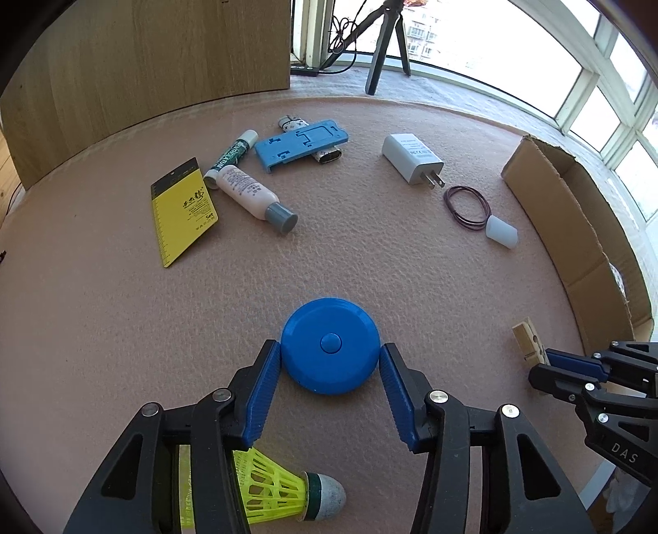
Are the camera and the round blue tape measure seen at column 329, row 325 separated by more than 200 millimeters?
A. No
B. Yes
A
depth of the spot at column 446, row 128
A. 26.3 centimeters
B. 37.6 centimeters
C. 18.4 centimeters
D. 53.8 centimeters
A
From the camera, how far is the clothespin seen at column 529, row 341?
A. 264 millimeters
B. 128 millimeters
B
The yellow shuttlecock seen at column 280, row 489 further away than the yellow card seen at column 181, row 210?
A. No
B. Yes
A
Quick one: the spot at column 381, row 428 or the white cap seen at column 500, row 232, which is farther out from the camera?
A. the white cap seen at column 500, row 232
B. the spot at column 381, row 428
A
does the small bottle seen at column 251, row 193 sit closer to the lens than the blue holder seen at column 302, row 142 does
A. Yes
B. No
A
